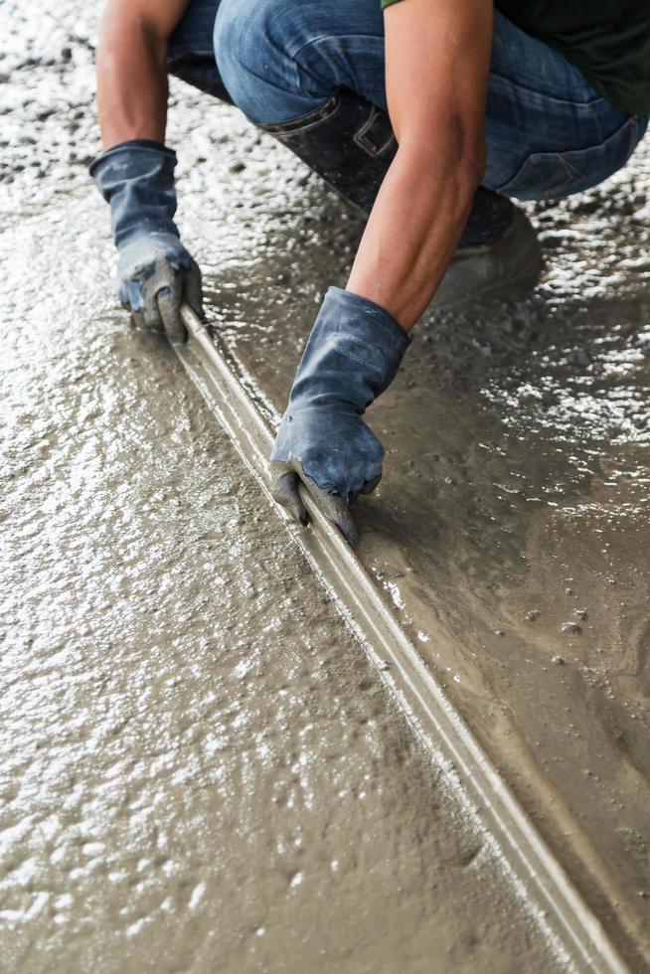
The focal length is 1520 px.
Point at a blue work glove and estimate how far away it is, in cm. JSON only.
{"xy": [336, 408], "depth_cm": 151.1}
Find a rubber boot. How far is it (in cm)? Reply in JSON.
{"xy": [362, 173], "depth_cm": 189.5}
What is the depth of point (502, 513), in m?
1.55
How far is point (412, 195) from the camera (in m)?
1.48
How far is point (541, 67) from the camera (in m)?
1.72
